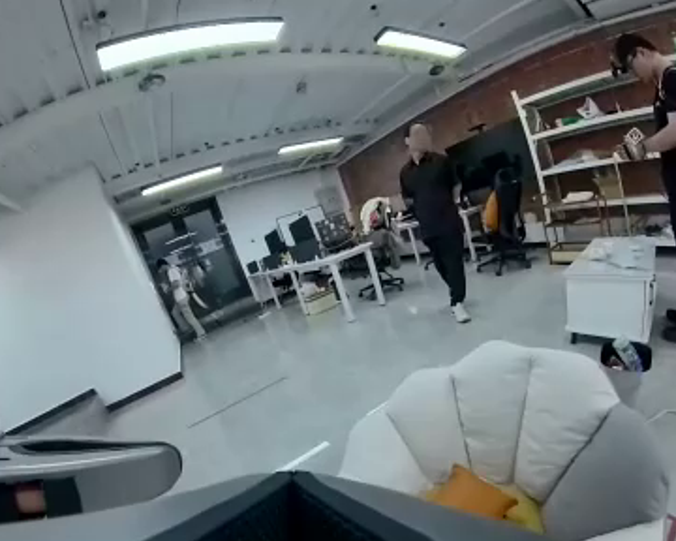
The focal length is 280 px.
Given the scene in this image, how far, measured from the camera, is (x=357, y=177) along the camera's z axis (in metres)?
6.087

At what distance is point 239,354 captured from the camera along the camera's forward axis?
3.179 metres

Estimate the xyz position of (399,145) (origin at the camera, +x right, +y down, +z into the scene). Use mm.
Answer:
(1111, -2268, 5155)

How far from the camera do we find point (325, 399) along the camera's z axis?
175.6 centimetres

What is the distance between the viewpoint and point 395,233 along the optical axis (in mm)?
3820

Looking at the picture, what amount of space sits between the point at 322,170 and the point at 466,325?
186.41 inches

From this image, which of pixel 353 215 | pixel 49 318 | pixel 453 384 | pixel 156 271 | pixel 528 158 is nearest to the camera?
pixel 453 384

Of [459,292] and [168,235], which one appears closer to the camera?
[459,292]

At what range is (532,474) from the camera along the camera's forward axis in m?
0.535

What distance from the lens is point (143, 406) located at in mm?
2428

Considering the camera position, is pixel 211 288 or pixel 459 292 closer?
pixel 459 292

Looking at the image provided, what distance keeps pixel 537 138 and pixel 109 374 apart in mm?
5657

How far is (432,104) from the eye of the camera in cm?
435.9

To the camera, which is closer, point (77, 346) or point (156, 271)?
point (77, 346)

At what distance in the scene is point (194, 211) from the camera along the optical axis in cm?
498.3

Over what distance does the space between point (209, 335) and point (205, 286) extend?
946mm

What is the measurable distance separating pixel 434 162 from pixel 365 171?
4043mm

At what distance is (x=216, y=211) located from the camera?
200.52 inches

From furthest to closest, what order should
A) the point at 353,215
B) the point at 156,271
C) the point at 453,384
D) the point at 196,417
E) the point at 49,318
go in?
the point at 353,215 > the point at 156,271 > the point at 49,318 > the point at 196,417 > the point at 453,384

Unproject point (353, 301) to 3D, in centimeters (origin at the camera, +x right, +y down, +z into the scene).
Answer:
(22.0, 41.4, 386.5)

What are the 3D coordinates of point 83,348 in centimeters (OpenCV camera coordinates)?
(-291.8, 76.1, 243.3)

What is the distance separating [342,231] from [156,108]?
2.338 metres

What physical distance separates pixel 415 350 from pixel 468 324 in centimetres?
52.6
